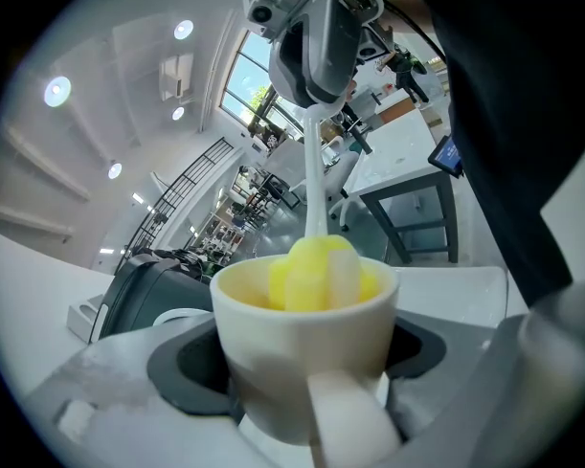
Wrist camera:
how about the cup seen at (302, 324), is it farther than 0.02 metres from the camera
Yep.
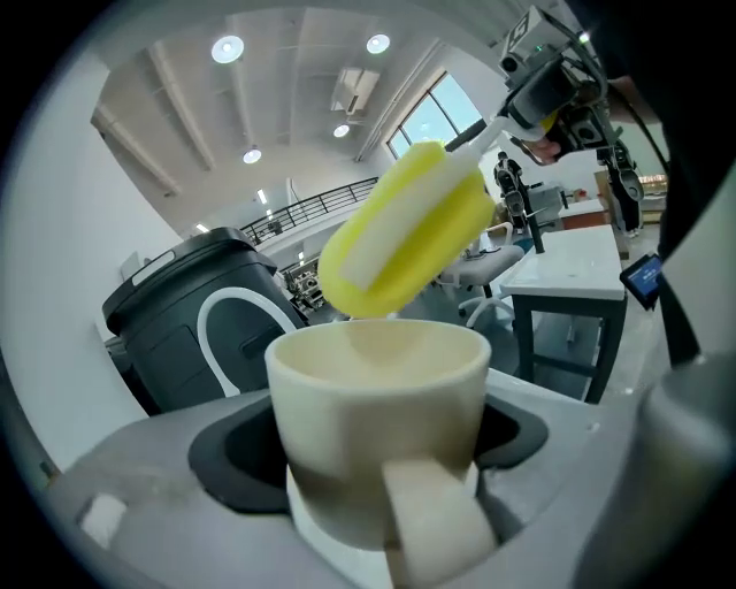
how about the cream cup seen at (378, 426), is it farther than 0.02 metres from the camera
Yep.
